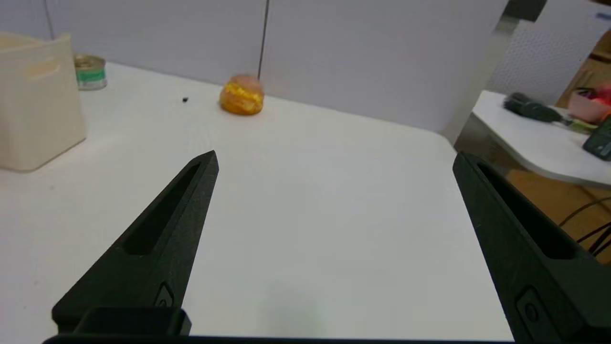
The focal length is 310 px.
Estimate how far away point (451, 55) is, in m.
0.565
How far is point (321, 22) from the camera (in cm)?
54.7
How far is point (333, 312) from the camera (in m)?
0.259
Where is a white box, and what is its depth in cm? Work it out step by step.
Position in the image: (34, 110)
Edges: (42, 40), (42, 165)
Size in pixels = 165 - 40 = 125 px
Real size ~ 12.8 cm
Distance from the camera = focal length * real size / size in pixels = 310 * 12.8 / 125 = 31.7 cm
